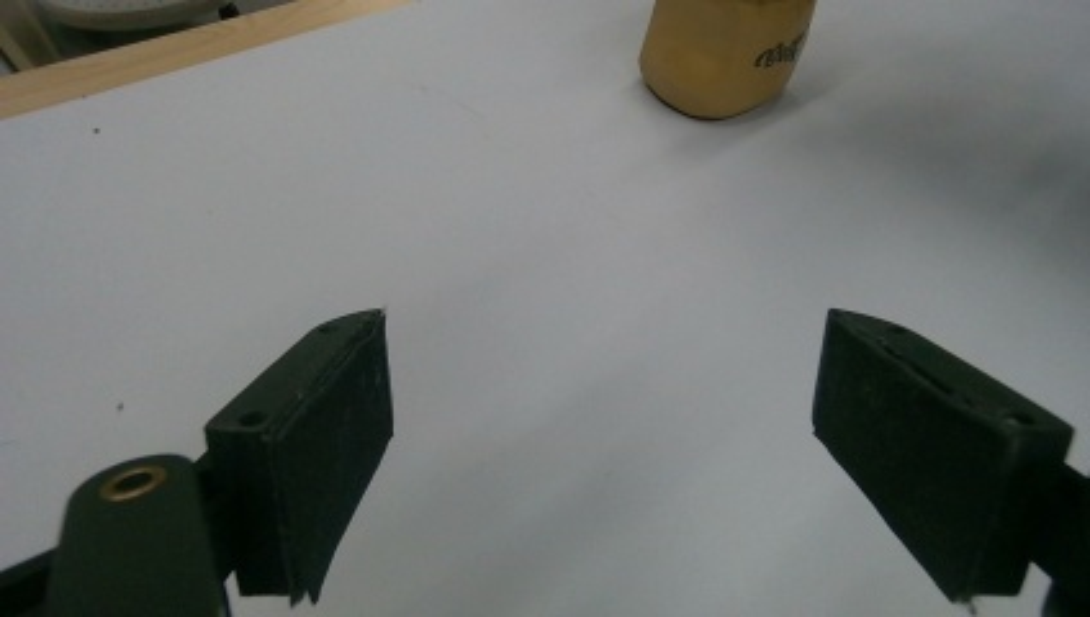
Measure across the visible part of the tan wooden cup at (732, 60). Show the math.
Real size ≈ 7.9 cm
Edges: (641, 60), (798, 60)
Apparent size = 798 − 641 = 157 px
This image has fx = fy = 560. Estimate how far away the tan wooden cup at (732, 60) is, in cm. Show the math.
Depth = focal length × real size / apparent size = 560 × 7.9 / 157 = 28.2 cm
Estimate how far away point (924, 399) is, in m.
0.073
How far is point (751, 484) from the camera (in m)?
0.173
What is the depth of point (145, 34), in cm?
148.8
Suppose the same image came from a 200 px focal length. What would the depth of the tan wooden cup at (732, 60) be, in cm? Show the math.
Depth = focal length × real size / apparent size = 200 × 7.9 / 157 = 10.1 cm
